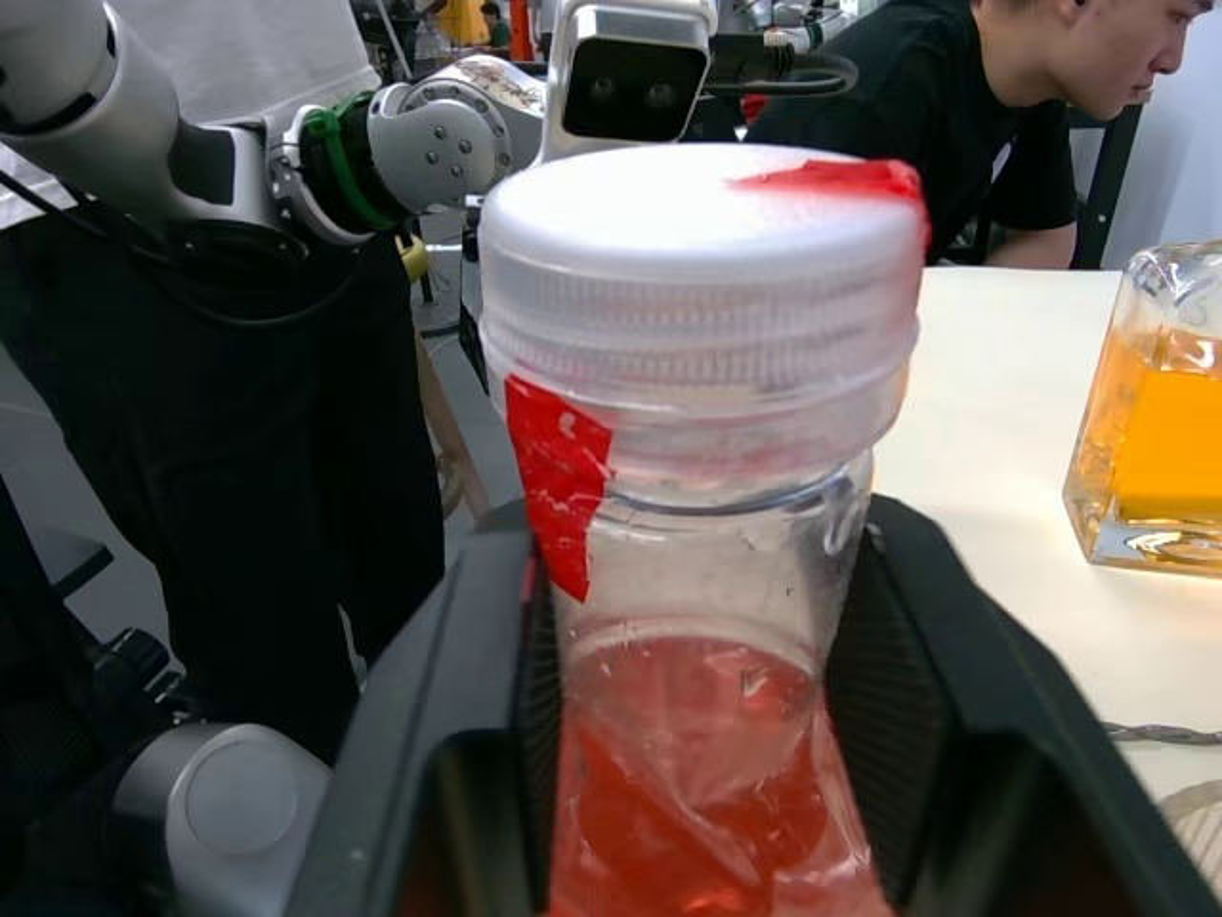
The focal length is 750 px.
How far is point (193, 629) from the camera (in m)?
0.68
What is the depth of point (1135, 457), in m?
0.28
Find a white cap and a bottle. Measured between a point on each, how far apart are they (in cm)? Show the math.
White cap: at (728, 316), depth ≈ 5.4 cm
Bottle: at (1142, 486), depth ≈ 28.8 cm
Gap across the image ≈ 20.0 cm
Depth gap = 28.8 - 5.4 = 23.4 cm
Distance = √(gap across the image² + depth gap²) = √(20.0² + 23.4²) = 30.8 cm
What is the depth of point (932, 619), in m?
0.06
